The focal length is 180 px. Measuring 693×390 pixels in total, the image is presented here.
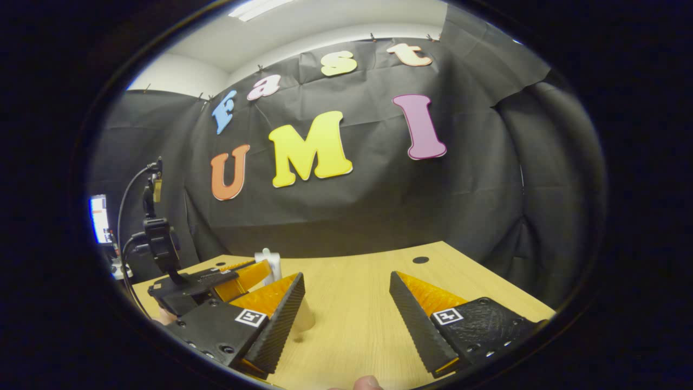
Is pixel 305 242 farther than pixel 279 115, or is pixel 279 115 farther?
pixel 279 115

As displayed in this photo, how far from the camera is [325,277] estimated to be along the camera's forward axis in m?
0.486

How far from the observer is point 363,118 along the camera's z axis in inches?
25.14

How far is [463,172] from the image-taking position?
0.533 metres

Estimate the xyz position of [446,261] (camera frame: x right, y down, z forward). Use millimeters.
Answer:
(284, 203, 418)

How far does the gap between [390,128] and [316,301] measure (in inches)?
26.60

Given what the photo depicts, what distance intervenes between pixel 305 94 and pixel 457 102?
736 mm

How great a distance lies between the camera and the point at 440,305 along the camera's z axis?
0.256ft

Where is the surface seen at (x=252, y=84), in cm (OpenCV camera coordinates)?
(-70.7, -96.2, 84.0)

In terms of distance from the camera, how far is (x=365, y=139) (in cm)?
63.0

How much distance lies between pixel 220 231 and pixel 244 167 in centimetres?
42.1

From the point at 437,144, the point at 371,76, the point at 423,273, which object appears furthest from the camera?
the point at 371,76

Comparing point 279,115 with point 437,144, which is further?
point 279,115

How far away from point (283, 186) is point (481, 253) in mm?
910

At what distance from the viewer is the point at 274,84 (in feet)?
2.582

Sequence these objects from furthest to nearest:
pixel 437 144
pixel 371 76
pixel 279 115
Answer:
pixel 279 115, pixel 371 76, pixel 437 144

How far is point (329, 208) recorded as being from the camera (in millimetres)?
648

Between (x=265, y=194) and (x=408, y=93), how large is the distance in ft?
2.643

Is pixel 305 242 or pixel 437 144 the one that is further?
pixel 305 242

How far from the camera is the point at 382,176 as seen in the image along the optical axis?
0.605 meters

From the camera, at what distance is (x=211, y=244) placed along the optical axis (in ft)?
2.545

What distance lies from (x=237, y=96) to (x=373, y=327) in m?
1.559

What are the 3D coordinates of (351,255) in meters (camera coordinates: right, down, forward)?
(0.012, 0.245, 0.644)
